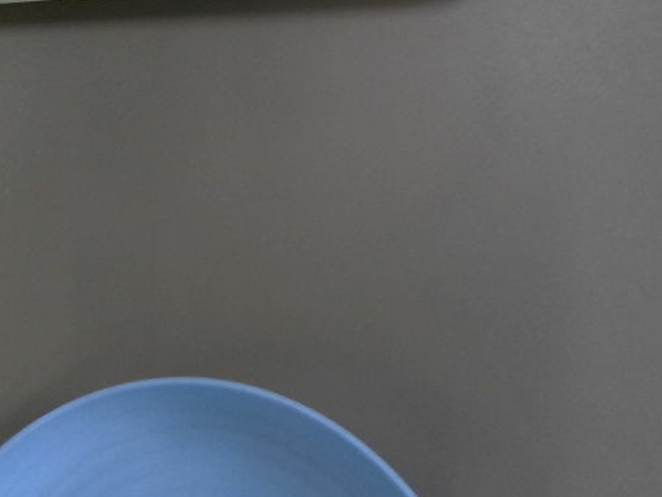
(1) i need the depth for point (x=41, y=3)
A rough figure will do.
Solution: ~304 mm
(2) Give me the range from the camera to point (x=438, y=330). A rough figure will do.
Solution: ~253 mm
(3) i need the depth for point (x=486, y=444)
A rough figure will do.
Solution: ~243 mm
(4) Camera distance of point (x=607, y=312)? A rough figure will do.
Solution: ~249 mm
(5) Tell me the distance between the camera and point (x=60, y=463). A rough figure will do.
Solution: ~241 mm
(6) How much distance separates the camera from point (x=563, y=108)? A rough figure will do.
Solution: ~267 mm
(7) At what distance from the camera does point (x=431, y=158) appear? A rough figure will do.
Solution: ~268 mm
